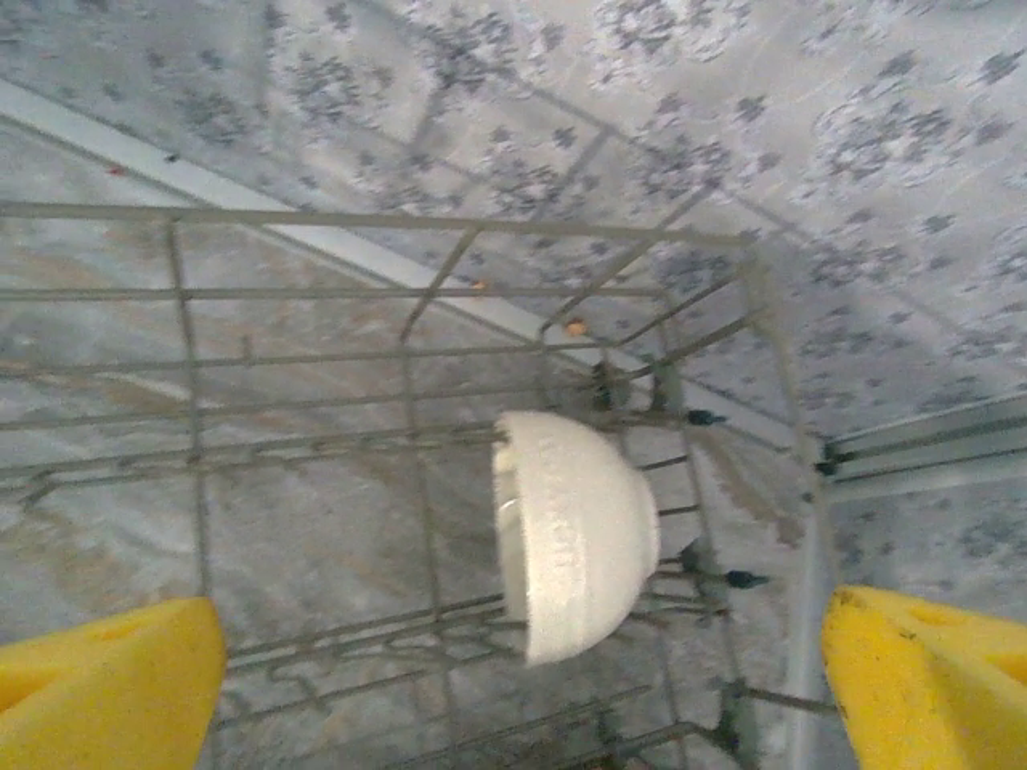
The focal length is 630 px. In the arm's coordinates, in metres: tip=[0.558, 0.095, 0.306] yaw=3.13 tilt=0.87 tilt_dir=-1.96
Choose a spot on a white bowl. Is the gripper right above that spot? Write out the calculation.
White bowl: at (570, 538)
Where the gripper would land: (317, 619)
Error right in the image ≈ 0.074 m
Error up in the image ≈ 0.028 m
Image right, in the arm's axes = (cos(yaw), sin(yaw)) = (cos(3.13), sin(3.13)) = (-1.000, 0.012)
Image up, in the arm's axes = (-sin(yaw), cos(yaw)) = (-0.012, -1.000)
Move = error right · image right + error up · image up = 0.074 · (-1.000, 0.012) + 0.028 · (-0.012, -1.000) = (-0.074, -0.027) m
Goal = tip + move = (0.558, 0.095) + (-0.074, -0.027) = (0.484, 0.068) m
Distance to move = √((-0.074)² + (-0.027)²) = 0.079 m
Lined up (within 0.02 m)? 0.079 ≥ 0.02, so no
